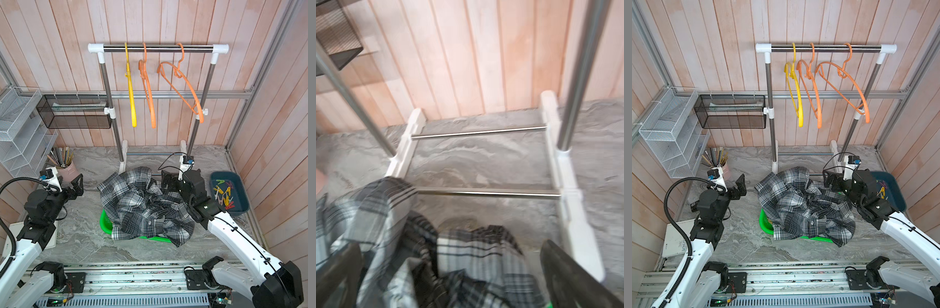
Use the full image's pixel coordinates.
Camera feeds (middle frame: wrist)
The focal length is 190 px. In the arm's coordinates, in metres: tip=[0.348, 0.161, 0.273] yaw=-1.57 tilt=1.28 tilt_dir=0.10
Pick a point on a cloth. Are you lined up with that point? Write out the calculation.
Cloth: at (375, 211)
Where the gripper would land if lowered vertically: (494, 302)
Gap right in the picture ≈ -0.115 m
Gap up in the picture ≈ 0.070 m
Picture right, in the arm's axes = (cos(yaw), sin(yaw)) = (cos(-1.57), sin(-1.57)) = (0.001, -1.000)
Picture up, in the arm's axes = (-sin(yaw), cos(yaw)) = (1.000, 0.001)
Move = gap right * picture right + gap up * picture up = -0.115 * (0.001, -1.000) + 0.070 * (1.000, 0.001) = (0.070, 0.115) m
Goal = tip + move = (0.348, 0.161) + (0.070, 0.115) = (0.418, 0.276) m
Length of the move = sqrt(0.070^2 + 0.115^2) = 0.135 m
Lined up (within 0.02 m)? 0.135 >= 0.02, so no
